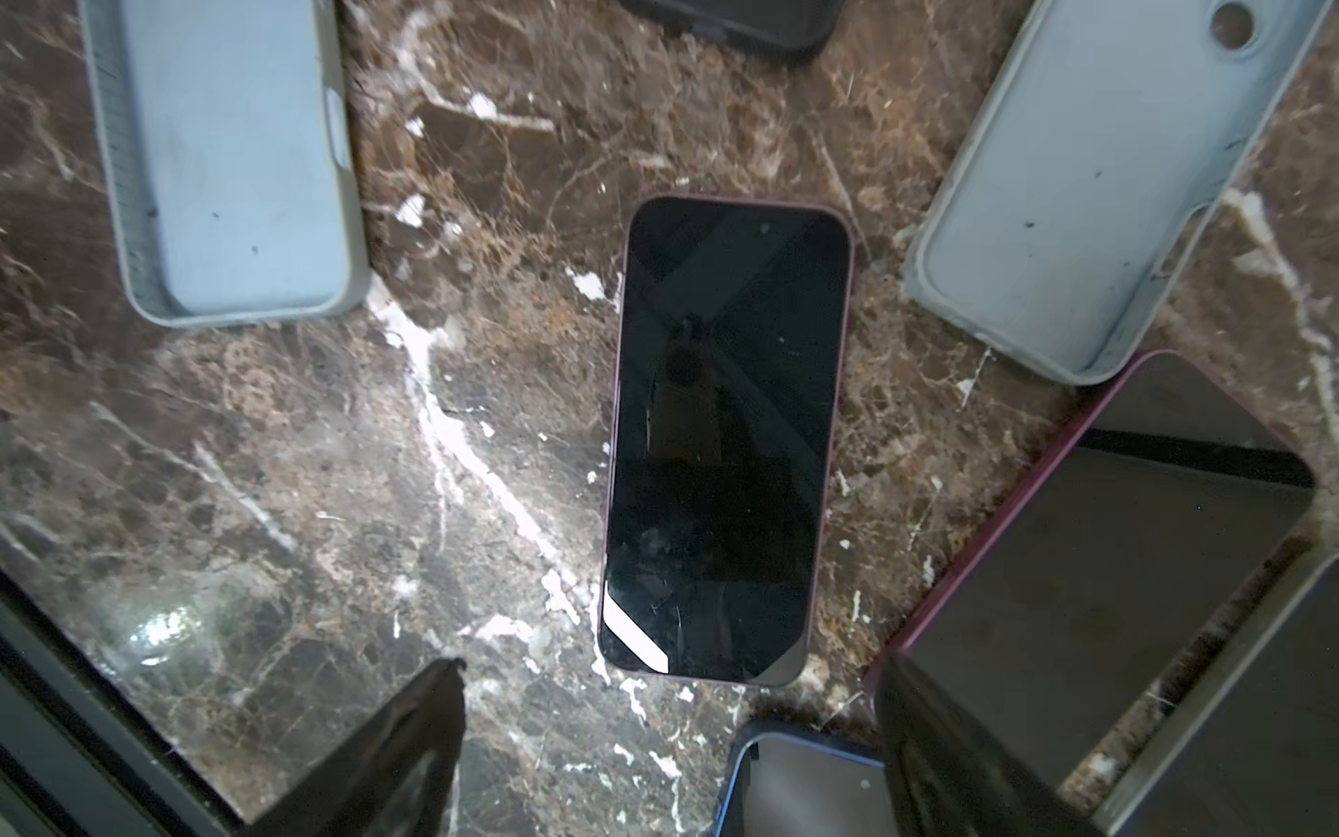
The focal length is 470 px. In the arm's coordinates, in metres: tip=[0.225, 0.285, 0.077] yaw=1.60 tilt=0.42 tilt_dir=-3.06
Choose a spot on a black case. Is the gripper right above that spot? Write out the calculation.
Black case: pixel (783, 30)
Spot straight below the gripper: (668, 565)
Error right in the picture ≈ 0.037 m
Error up in the picture ≈ 0.161 m
Picture right, in the arm's axes = (cos(yaw), sin(yaw)) = (cos(1.60), sin(1.60)) = (-0.029, 1.000)
Picture up, in the arm's axes = (-sin(yaw), cos(yaw)) = (-1.000, -0.029)
Move = error right × picture right + error up × picture up = 0.037 × (-0.029, 1.000) + 0.161 × (-1.000, -0.029) = (-0.162, 0.032) m
New position = tip + move = (0.225, 0.285) + (-0.162, 0.032) = (0.063, 0.317) m
Length of the move = √((-0.162)² + 0.032²) = 0.165 m
Lined up (within 0.02 m)? 0.165 ≥ 0.02, so no
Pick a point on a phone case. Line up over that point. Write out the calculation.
Phone case: pixel (1123, 117)
Spot straight below the gripper: (668, 565)
Error right in the picture ≈ 0.144 m
Error up in the picture ≈ 0.135 m
Picture right, in the arm's axes = (cos(yaw), sin(yaw)) = (cos(1.60), sin(1.60)) = (-0.029, 1.000)
Picture up, in the arm's axes = (-sin(yaw), cos(yaw)) = (-1.000, -0.029)
Move = error right × picture right + error up × picture up = 0.144 × (-0.029, 1.000) + 0.135 × (-1.000, -0.029) = (-0.139, 0.140) m
New position = tip + move = (0.225, 0.285) + (-0.139, 0.140) = (0.086, 0.425) m
Length of the move = √((-0.139)² + 0.140²) = 0.197 m
Lined up before the move (within 0.02 m)? 0.197 ≥ 0.02, so no
